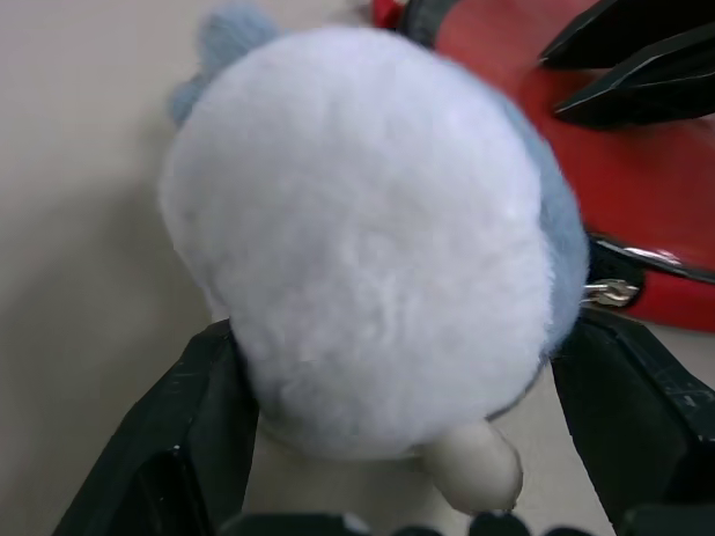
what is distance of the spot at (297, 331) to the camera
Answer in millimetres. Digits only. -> 69
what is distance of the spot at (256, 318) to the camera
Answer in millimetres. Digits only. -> 72
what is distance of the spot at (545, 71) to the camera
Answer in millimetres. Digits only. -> 165
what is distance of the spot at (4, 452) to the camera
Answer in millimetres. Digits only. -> 91
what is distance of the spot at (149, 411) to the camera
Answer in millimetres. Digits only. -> 64
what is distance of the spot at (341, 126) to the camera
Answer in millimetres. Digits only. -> 68
